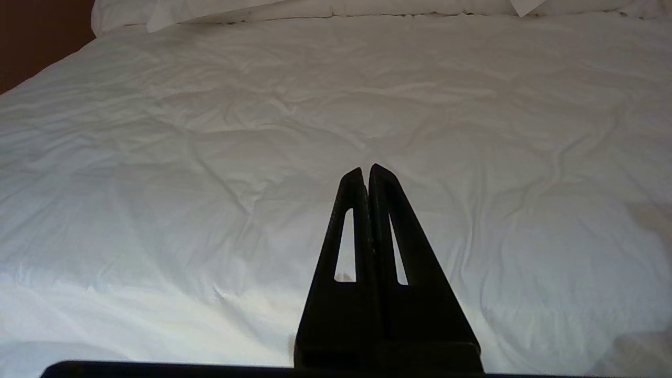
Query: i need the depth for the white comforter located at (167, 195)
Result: 49.1cm
